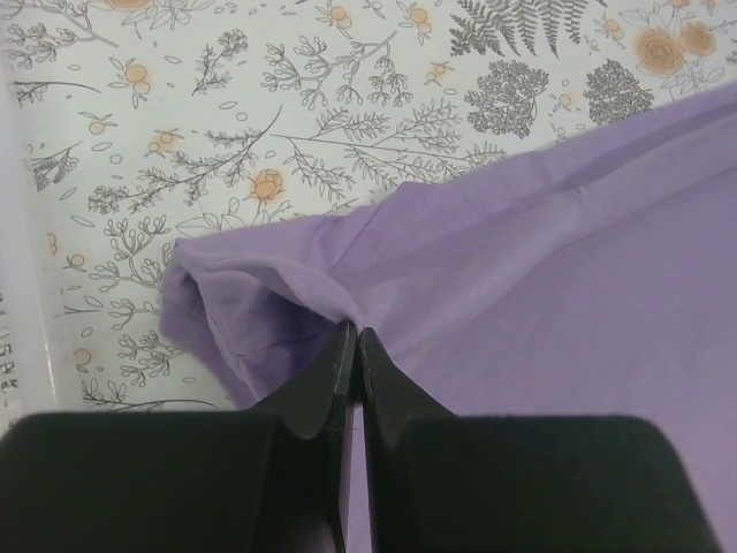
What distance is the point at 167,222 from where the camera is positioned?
266mm

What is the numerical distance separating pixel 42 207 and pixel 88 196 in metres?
0.025

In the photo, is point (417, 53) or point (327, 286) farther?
point (417, 53)

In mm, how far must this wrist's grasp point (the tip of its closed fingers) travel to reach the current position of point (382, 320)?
117

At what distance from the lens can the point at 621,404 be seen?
0.293 m

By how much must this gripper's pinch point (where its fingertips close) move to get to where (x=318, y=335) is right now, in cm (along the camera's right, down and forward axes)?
(-2.1, 1.2, 9.5)

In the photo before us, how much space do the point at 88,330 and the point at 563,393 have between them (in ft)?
0.944

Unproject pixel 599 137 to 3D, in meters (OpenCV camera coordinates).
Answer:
(0.171, -0.102, 0.320)

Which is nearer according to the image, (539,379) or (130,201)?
(130,201)

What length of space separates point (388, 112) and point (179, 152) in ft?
0.449

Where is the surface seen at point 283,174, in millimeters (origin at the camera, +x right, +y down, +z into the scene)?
(-47, -66, 282)

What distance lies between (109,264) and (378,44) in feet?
0.736

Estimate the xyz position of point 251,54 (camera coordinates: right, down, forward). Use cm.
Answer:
(-7.0, -14.7, 29.2)

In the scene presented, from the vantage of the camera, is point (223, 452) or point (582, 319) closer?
point (223, 452)

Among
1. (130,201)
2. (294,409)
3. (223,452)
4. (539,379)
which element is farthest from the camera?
(539,379)

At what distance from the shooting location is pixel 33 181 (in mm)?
256

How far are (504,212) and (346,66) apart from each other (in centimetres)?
14.4

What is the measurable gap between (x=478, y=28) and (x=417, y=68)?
60mm

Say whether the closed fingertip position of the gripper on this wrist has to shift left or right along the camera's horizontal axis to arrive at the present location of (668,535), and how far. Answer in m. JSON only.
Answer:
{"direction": "right", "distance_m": 0.021}

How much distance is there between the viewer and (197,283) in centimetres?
23.7

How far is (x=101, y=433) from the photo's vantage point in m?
0.032

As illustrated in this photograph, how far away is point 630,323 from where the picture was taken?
304mm

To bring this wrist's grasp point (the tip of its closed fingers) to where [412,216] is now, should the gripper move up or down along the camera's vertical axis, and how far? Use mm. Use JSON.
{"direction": "up", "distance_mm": 58}

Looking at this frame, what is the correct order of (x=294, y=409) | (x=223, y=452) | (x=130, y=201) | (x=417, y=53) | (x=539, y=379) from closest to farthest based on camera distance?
(x=223, y=452) < (x=294, y=409) < (x=130, y=201) < (x=539, y=379) < (x=417, y=53)

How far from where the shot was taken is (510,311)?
0.954ft

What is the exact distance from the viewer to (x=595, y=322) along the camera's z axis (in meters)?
0.300

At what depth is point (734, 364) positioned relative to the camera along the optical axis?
0.312 meters
